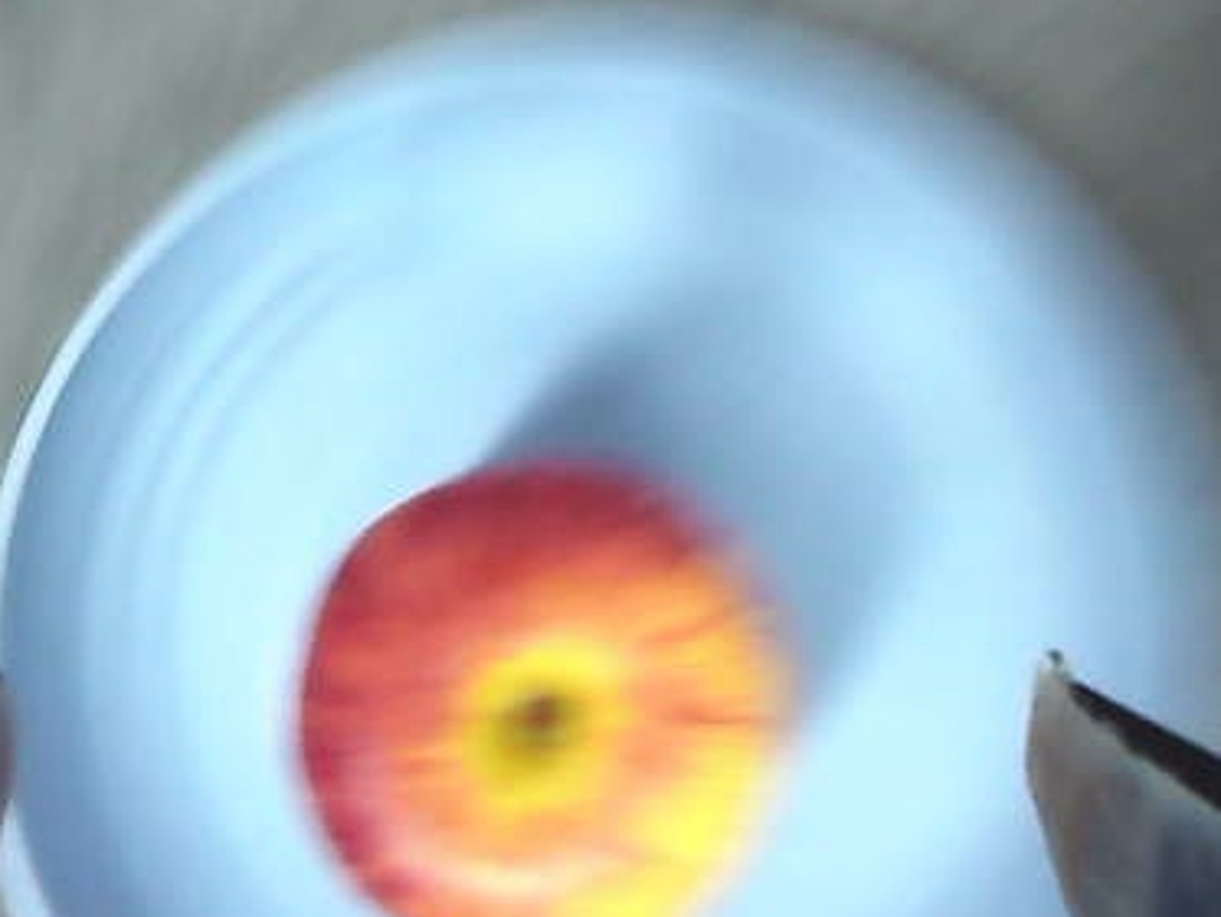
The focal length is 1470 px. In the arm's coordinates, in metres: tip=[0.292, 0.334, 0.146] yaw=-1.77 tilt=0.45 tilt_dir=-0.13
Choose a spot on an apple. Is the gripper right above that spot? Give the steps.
Apple: pixel (545, 715)
Going straight down, the gripper lands at: (550, 657)
Error right in the image ≈ 0.000 m
Error up in the image ≈ -0.008 m
Image right, in the arm's axes = (cos(yaw), sin(yaw)) = (cos(-1.77), sin(-1.77)) = (-0.198, -0.980)
Image up, in the arm's axes = (-sin(yaw), cos(yaw)) = (0.980, -0.198)
Move = error right · image right + error up · image up = 0.000 · (-0.198, -0.980) + (-0.008) · (0.980, -0.198) = (-0.008, 0.002) m
Target = tip + move = (0.292, 0.334) + (-0.008, 0.002) = (0.284, 0.336) m
Length of the move = √((-0.008)² + 0.002²) = 0.008 m
Lined up (within 0.02 m)? 0.008 < 0.02, so yes
